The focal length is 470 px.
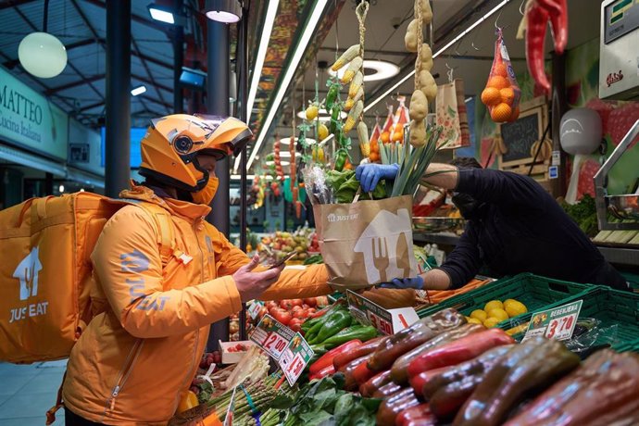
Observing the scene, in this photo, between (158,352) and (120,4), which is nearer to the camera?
(158,352)

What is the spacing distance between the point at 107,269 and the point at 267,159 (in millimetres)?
8757

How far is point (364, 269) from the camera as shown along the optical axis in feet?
6.00

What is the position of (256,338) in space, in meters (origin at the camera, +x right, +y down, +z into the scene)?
(-0.34, 0.69, 2.59)

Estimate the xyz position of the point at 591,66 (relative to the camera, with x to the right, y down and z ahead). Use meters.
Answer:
(4.06, -2.19, 7.06)

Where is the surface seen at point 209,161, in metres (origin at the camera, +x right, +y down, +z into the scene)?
(-0.51, -0.24, 2.18)

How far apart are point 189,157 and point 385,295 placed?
3.80 ft

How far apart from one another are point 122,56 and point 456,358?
5626 mm

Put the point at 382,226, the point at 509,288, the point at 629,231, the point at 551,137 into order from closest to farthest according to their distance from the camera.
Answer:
the point at 382,226
the point at 509,288
the point at 629,231
the point at 551,137

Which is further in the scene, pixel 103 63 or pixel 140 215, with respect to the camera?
pixel 103 63

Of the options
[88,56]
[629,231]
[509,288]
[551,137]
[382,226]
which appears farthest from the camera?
[88,56]

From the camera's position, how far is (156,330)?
1.80 meters

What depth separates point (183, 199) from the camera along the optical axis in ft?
7.32

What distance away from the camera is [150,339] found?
197 centimetres

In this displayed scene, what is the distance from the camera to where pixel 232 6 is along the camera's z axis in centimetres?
295

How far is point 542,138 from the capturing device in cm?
776

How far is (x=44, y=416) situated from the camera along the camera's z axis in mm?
4754

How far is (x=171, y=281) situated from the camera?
6.66ft

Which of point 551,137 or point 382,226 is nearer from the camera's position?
point 382,226

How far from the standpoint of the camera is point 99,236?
1.99m

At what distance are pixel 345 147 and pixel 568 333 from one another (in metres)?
1.55

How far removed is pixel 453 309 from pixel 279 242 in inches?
267

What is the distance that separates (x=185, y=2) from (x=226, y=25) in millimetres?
7351
